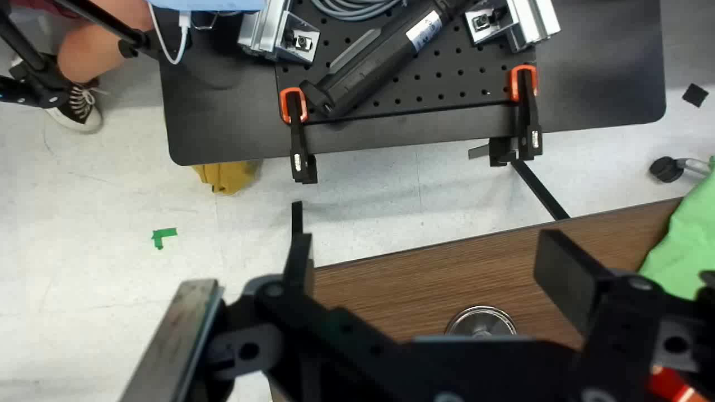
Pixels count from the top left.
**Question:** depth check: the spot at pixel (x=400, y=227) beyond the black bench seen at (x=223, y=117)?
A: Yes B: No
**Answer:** A

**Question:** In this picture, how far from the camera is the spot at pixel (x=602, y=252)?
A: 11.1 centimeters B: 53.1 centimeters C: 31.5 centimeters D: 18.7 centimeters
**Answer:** B

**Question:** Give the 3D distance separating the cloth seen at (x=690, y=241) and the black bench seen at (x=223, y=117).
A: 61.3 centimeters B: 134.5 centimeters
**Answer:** A

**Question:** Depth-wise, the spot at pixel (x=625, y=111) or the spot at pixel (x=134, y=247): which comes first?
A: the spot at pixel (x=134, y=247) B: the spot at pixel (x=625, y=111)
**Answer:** B

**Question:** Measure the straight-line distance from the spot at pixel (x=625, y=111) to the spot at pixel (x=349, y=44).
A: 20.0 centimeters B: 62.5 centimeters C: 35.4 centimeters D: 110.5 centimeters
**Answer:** C

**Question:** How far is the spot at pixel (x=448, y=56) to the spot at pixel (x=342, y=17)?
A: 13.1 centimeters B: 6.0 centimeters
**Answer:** A

